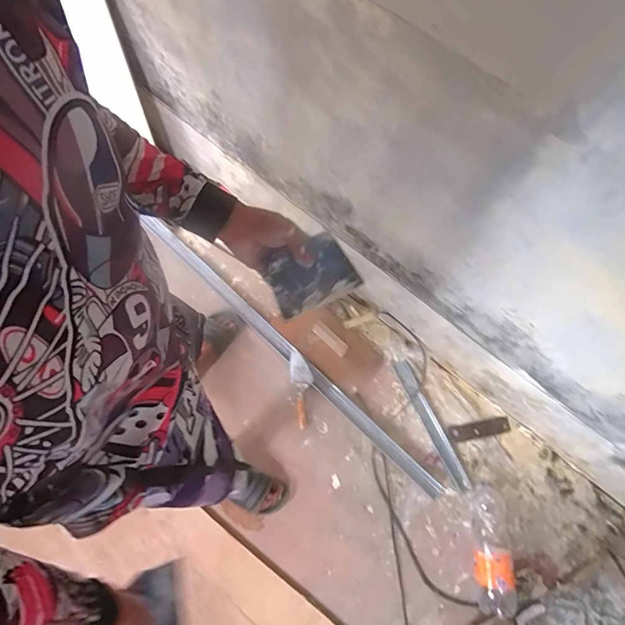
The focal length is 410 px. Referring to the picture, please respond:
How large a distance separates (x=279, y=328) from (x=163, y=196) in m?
0.921

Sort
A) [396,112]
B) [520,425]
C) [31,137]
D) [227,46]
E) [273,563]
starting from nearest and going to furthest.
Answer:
[31,137] → [396,112] → [227,46] → [273,563] → [520,425]

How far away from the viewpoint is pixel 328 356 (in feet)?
4.523

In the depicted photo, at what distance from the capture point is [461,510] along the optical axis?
124.9cm

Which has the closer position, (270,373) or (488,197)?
(488,197)

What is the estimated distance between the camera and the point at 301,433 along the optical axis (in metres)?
1.320

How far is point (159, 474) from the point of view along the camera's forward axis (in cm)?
52.4

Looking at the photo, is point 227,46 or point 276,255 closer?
point 276,255

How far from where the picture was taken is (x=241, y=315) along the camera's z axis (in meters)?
1.432

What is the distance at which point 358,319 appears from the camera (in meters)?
1.409

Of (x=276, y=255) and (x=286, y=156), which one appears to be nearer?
(x=276, y=255)

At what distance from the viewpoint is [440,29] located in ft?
1.775

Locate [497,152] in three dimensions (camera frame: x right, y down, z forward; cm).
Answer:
(28.5, -24.7, 63.7)

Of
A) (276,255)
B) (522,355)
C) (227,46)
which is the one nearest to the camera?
(276,255)

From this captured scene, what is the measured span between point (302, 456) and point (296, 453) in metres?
0.022

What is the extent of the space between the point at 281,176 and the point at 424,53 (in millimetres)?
630

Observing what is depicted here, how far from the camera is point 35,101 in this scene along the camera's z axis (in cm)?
22.6

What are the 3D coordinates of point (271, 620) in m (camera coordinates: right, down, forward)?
(-0.113, 0.858, 1.151)

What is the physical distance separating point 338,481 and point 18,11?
1.283 metres

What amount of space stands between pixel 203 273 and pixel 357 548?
1031 mm

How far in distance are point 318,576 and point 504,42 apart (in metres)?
1.317

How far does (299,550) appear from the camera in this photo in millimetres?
1227

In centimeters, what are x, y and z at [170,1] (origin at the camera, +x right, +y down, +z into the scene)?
(-30.6, -66.9, 88.9)
